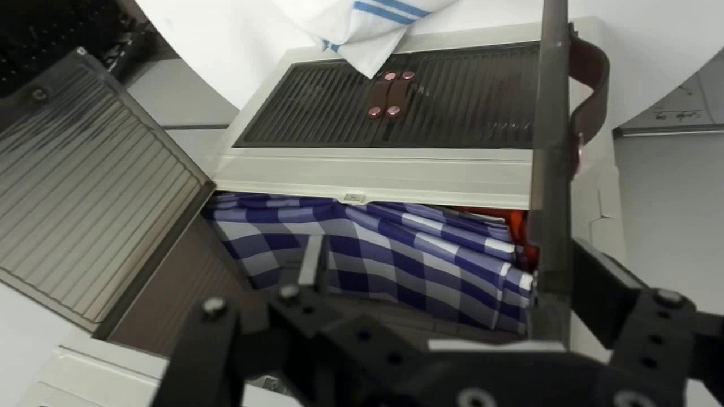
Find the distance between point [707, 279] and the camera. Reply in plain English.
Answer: Looking through the camera, point [707, 279] is about 0.555 m away.
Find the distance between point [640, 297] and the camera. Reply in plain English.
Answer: Looking through the camera, point [640, 297] is about 0.117 m away.
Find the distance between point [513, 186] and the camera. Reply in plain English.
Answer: Looking through the camera, point [513, 186] is about 0.367 m away.
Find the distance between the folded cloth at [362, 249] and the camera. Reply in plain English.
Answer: Looking through the camera, the folded cloth at [362, 249] is about 0.481 m away.
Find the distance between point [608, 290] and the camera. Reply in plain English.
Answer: Looking through the camera, point [608, 290] is about 0.129 m away.
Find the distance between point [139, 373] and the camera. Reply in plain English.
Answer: Looking through the camera, point [139, 373] is about 0.334 m away.
